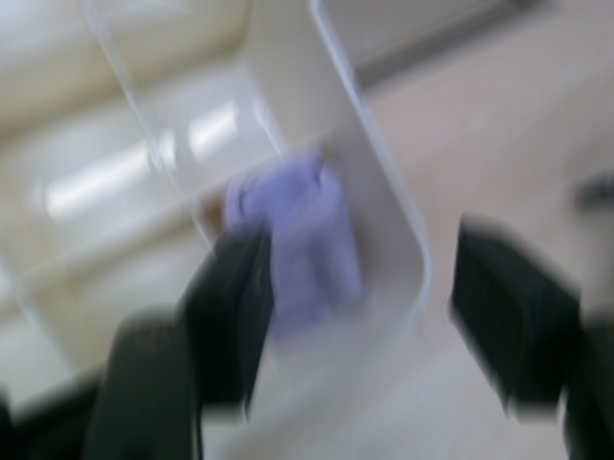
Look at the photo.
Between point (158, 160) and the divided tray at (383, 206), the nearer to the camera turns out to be the divided tray at (383, 206).
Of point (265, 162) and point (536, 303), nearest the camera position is point (536, 303).
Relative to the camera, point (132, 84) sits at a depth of 18.1 centimetres.
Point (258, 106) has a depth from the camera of 19.6 centimetres.
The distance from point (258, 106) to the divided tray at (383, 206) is 8.6 centimetres.
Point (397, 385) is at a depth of 21.8 centimetres.
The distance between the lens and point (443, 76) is 22.7 centimetres.
